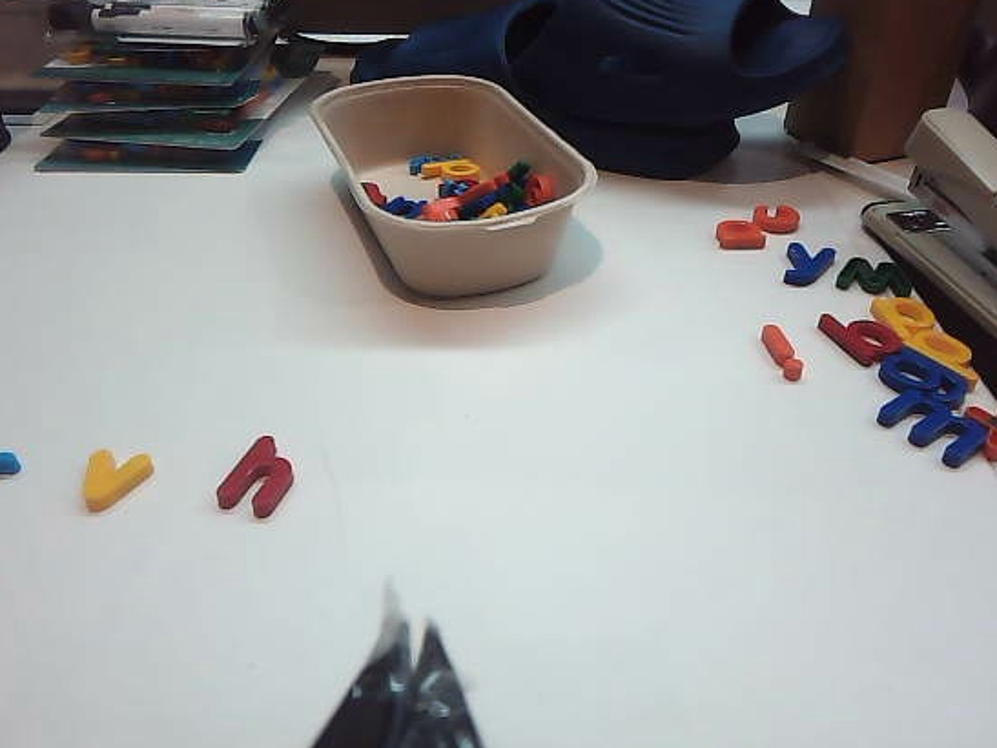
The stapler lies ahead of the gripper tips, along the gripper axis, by 283 mm.
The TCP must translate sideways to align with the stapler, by 222 mm to the right.
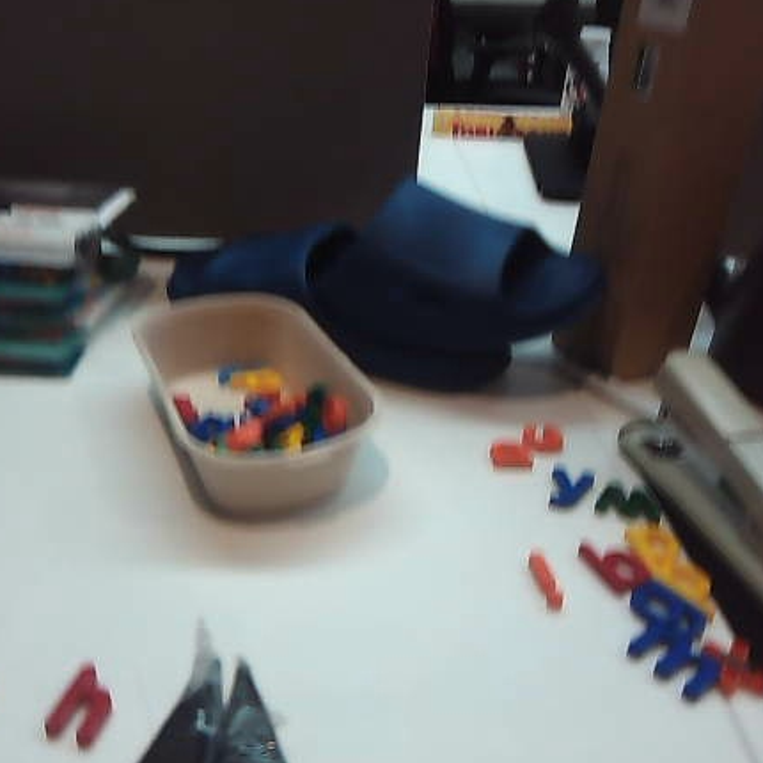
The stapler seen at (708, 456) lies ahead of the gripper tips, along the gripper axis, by 277 mm.
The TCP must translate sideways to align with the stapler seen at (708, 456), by 215 mm to the right.
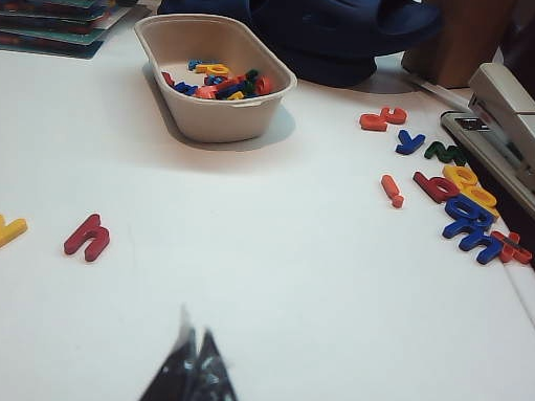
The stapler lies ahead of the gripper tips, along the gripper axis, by 282 mm.
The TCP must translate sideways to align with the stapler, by 216 mm to the right.
